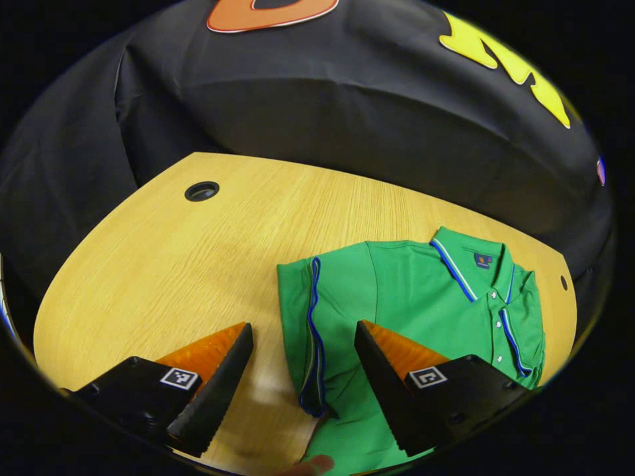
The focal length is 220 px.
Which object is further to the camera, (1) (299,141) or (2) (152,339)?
(1) (299,141)

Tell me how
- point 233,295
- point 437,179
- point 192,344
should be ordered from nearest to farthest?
1. point 192,344
2. point 233,295
3. point 437,179

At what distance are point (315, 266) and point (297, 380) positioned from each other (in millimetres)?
112

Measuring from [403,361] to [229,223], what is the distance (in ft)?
0.721

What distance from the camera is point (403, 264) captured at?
0.215 meters

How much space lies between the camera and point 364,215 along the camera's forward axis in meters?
0.269

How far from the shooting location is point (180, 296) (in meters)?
0.151

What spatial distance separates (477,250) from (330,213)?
0.741ft

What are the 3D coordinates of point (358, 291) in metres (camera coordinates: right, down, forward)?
(0.038, 0.055, 0.184)

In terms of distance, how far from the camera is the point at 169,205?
0.757ft

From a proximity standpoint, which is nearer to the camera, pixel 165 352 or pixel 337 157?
pixel 165 352

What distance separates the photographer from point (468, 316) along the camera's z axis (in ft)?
0.550

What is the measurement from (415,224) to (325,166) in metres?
0.188

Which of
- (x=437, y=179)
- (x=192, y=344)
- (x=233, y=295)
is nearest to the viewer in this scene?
(x=192, y=344)

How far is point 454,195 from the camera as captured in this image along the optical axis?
12.81 inches

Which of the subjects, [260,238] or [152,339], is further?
[260,238]

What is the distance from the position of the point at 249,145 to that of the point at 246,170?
0.077 m

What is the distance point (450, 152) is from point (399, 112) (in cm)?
11.0

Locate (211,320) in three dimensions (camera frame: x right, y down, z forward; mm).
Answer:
(-84, 76, 142)

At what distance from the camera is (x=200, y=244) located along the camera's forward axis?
0.642ft

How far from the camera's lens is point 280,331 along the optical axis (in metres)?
0.149

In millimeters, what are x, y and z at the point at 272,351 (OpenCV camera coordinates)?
(-33, 97, 136)

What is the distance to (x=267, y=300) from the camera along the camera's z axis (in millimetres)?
167
